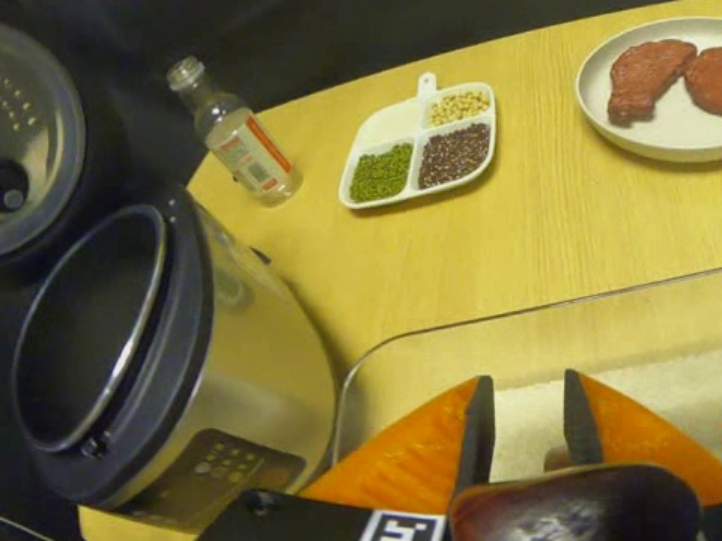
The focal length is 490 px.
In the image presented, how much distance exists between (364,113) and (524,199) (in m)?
0.308

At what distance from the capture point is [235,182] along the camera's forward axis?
683 mm

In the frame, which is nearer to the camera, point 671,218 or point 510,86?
point 671,218

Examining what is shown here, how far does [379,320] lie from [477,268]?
0.091 meters

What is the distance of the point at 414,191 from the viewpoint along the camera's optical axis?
424 millimetres

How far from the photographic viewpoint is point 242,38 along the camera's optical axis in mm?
646

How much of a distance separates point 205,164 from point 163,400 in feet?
2.219

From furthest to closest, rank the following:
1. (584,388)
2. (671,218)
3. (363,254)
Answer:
(363,254), (671,218), (584,388)

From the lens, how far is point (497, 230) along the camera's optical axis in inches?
14.40

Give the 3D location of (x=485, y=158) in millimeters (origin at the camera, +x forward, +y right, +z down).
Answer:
(401, 107, -111)

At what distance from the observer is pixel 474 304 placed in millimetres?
338

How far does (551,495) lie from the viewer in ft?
0.229

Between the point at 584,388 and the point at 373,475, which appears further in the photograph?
the point at 584,388

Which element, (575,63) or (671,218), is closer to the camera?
(671,218)

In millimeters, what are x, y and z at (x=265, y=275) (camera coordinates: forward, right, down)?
(333, -67, 6)

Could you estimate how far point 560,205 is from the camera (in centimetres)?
34.3

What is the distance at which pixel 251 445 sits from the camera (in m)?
0.233

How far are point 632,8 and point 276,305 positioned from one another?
1.887 ft

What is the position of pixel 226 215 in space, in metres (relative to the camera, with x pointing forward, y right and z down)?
(0.631, -0.184, -0.074)

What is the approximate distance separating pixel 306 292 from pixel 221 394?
0.762 feet

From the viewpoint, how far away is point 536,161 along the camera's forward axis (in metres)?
0.383

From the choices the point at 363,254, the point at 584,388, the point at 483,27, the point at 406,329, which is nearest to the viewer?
the point at 584,388

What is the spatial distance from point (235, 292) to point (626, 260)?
9.70 inches
